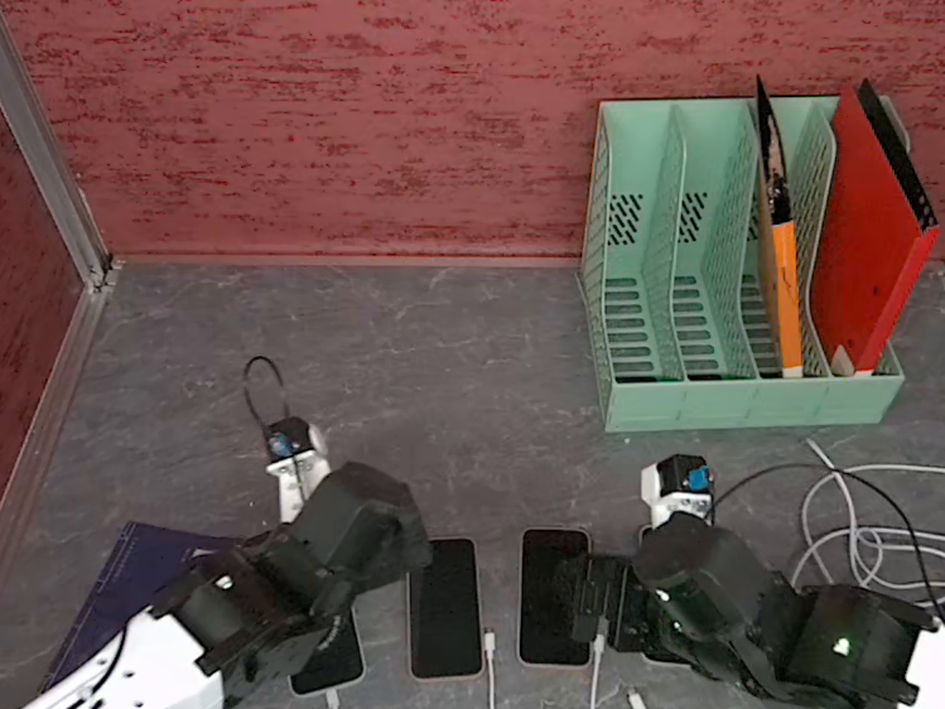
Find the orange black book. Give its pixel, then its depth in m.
(782, 276), 0.893 m
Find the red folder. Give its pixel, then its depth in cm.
(874, 228), 93.0 cm
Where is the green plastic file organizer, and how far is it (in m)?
(684, 331), 1.155 m
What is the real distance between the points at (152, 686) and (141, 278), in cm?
83.0
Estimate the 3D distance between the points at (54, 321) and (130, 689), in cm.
81.6
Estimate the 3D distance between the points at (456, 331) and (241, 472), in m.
0.31
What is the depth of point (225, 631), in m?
0.53
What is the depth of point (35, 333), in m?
1.13
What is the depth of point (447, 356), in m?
1.14
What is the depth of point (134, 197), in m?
1.19
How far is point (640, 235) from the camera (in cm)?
117.1
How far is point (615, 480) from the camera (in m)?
1.03
